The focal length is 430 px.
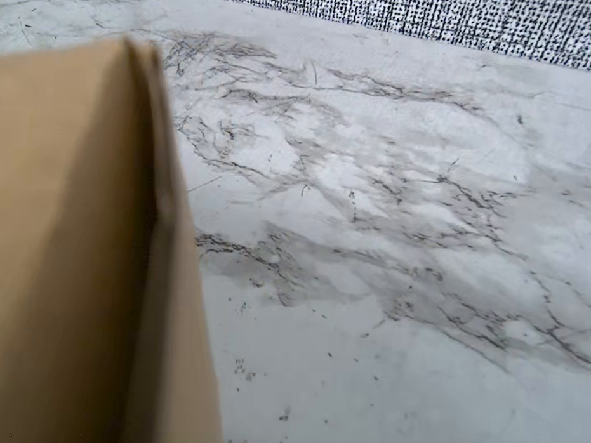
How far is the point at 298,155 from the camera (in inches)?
10.16

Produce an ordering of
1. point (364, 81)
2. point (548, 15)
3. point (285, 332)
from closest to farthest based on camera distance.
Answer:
point (285, 332) → point (364, 81) → point (548, 15)

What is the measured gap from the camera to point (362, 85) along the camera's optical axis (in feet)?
0.997

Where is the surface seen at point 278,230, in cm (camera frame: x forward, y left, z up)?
(22.2, 1.1, -0.4)

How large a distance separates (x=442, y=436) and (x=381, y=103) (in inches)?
7.54

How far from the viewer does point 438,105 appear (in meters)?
0.291

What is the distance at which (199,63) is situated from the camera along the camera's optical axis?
32.0 centimetres

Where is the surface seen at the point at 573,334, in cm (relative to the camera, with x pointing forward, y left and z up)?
(19.5, -10.8, -4.3)

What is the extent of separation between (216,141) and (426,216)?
0.127 m

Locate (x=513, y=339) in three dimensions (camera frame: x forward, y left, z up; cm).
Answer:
(19.2, -8.5, -4.5)

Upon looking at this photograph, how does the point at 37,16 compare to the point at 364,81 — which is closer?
the point at 364,81

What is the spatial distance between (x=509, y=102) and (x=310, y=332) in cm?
19.8

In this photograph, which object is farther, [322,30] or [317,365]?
[322,30]

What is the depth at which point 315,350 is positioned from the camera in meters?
0.182

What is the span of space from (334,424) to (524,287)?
0.104 m

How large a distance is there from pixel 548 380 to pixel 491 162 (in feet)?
0.381

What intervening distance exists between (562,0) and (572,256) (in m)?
0.202

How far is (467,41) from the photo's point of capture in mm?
371

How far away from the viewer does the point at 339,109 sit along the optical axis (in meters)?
0.287

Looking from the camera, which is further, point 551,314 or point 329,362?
point 551,314

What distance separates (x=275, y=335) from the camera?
185mm

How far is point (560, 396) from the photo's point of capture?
179 mm

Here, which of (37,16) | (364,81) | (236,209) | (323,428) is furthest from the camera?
(37,16)
